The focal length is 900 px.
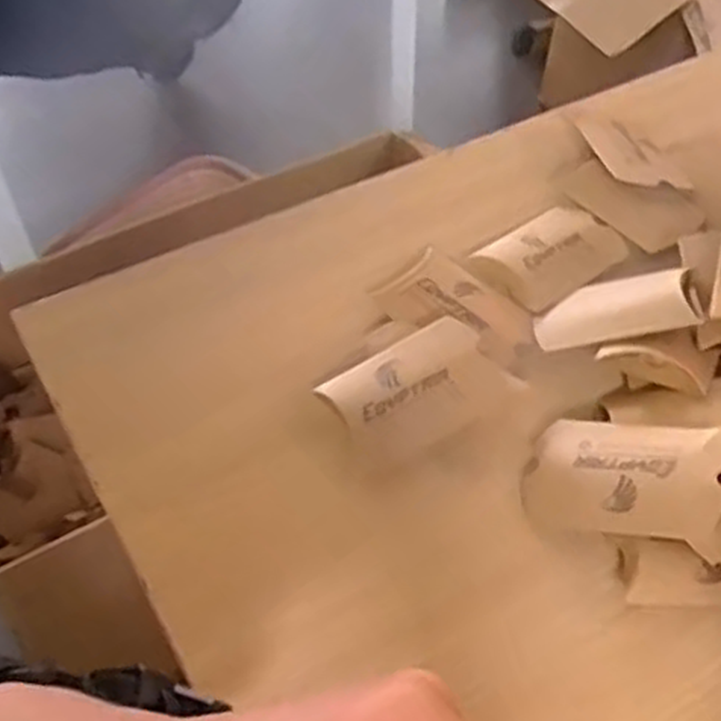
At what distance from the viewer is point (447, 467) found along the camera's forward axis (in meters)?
0.434

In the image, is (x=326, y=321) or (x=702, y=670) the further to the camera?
(x=326, y=321)

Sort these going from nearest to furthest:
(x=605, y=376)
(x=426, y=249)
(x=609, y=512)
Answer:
(x=609, y=512)
(x=605, y=376)
(x=426, y=249)

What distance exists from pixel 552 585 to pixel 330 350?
0.172 meters

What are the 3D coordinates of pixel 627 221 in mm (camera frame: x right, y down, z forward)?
(164, -84, 544)

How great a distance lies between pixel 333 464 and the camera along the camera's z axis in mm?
443

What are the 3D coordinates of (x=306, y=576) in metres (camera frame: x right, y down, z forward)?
(-0.024, 0.099, 0.410)

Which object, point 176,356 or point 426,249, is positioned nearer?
point 176,356

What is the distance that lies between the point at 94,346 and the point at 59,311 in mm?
36

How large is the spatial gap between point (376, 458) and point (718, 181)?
0.966ft

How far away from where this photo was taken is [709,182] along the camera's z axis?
1.827ft

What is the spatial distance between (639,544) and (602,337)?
11.3 centimetres

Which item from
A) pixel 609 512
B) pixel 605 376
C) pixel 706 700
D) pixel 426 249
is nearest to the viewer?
pixel 706 700

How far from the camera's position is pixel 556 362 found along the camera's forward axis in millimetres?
470

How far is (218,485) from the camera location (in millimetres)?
442

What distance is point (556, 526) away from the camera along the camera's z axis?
0.415m

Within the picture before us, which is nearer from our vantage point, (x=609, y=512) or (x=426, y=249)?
(x=609, y=512)

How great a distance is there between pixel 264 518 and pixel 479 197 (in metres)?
0.257

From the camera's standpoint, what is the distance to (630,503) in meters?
0.402

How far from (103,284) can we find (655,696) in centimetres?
36.1

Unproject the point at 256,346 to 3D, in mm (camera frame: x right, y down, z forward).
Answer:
(-54, -7, 484)

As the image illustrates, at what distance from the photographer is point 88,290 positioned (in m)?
0.517

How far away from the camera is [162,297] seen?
1.662 feet
